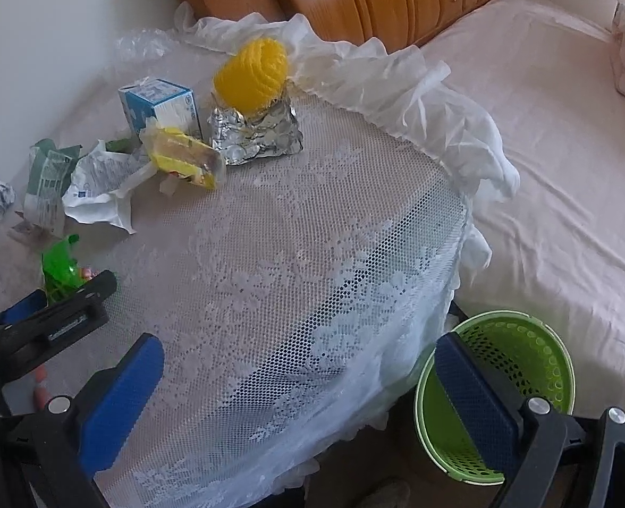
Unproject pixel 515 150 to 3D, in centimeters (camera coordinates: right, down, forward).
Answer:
(43.3, -21.4, 57.4)

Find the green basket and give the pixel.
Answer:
(512, 372)

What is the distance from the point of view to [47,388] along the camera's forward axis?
211mm

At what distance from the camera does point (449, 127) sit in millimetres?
232

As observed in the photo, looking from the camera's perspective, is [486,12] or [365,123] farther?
[486,12]

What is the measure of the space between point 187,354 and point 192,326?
2.0 centimetres

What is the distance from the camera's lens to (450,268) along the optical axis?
294 millimetres

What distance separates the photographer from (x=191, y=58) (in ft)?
1.258

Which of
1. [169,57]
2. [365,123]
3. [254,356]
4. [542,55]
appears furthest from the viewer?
[542,55]

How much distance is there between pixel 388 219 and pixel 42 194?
13.17 inches

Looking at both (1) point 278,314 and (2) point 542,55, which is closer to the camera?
(1) point 278,314

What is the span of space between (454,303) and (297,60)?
18.79 inches

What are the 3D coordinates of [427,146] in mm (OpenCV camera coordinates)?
(90, -82, 234)

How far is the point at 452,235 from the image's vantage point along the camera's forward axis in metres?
0.243

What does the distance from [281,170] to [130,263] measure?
15.0 cm

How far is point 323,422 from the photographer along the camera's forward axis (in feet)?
1.162

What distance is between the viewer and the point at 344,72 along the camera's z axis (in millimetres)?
278

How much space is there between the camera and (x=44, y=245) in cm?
29.0
